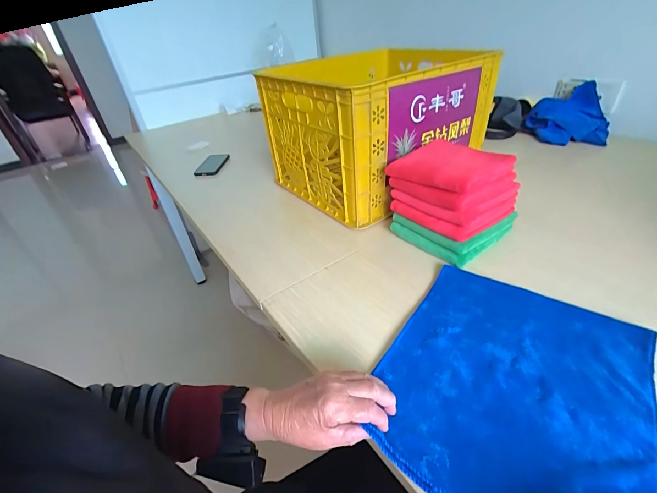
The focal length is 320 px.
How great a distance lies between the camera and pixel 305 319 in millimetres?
511

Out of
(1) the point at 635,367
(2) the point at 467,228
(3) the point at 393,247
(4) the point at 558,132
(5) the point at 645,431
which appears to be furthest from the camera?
(4) the point at 558,132

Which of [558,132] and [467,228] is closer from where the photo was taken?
[467,228]

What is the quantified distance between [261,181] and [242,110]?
1239mm

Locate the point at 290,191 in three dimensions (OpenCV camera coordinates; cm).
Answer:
(-10.8, -15.7, 90.8)

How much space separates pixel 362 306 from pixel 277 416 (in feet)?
0.755

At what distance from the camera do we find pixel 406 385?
0.394 meters

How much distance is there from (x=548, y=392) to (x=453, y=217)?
0.927ft

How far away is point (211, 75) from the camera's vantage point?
80.93 inches

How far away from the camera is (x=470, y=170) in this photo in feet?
1.726

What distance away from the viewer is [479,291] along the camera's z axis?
508mm

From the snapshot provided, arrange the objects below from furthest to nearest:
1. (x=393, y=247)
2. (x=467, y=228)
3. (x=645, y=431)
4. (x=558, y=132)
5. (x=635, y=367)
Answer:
(x=558, y=132) > (x=393, y=247) > (x=467, y=228) > (x=635, y=367) > (x=645, y=431)

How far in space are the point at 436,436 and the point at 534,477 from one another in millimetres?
90

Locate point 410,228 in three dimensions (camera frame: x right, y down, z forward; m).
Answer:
(0.165, -0.036, 0.644)

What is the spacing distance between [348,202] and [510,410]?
0.468 meters

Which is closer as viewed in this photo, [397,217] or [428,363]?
[428,363]

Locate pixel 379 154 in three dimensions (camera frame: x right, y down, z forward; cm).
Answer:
(10.1, -18.4, 63.8)

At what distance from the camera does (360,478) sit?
0.507 m

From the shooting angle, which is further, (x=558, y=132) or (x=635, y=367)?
(x=558, y=132)

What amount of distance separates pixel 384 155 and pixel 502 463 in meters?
0.519

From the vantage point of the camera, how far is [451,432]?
0.342 meters

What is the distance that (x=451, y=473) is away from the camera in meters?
0.311

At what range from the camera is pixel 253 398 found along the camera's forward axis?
36.1 cm
